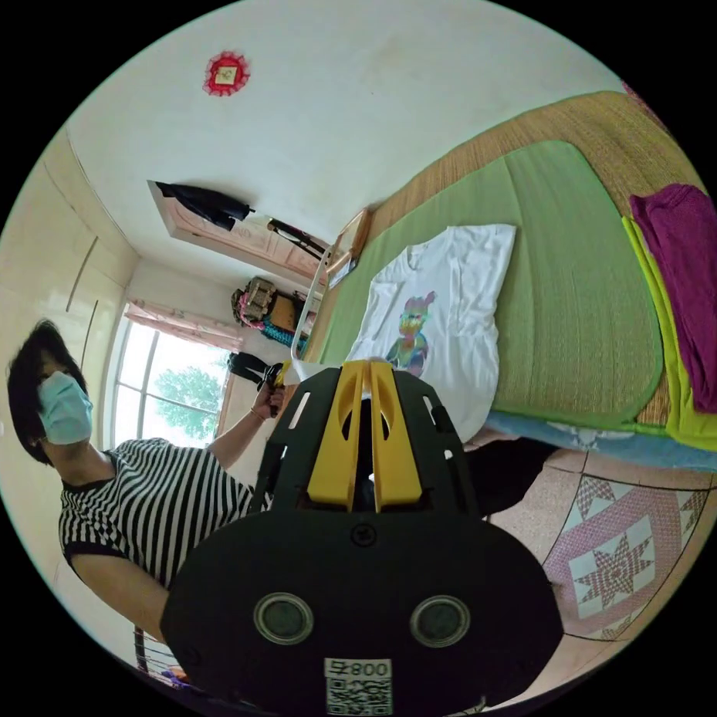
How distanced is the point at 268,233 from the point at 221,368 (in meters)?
2.685

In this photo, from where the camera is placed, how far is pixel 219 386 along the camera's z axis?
138.12 inches

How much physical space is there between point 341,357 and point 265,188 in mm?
1361

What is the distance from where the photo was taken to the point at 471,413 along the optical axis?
1.253 feet

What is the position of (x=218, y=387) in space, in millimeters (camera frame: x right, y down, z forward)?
(-2581, 518, 3505)

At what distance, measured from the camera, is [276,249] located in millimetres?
2196

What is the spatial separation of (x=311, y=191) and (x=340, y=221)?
13.40 inches

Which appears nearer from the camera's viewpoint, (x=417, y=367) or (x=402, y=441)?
(x=402, y=441)

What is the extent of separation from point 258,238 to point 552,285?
8.281ft

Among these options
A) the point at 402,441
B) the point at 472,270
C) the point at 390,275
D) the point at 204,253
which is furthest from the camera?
the point at 204,253

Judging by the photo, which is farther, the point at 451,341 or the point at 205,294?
the point at 205,294

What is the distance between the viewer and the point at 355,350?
0.879 metres

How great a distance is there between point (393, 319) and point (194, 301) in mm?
3796

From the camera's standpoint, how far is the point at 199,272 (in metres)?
2.867

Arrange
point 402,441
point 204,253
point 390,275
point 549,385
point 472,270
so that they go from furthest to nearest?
point 204,253, point 390,275, point 472,270, point 549,385, point 402,441

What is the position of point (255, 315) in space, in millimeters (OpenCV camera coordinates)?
(-1428, -605, 2800)

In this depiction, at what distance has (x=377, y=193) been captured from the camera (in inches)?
43.99

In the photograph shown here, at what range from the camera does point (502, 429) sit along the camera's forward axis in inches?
13.64

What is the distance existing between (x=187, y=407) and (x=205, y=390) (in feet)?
1.665

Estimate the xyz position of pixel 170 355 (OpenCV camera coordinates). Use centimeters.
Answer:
(-337.3, -9.1, 304.8)

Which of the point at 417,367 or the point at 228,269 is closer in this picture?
the point at 417,367

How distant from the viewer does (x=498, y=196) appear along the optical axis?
1.475 feet

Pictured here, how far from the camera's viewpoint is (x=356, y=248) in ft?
3.941
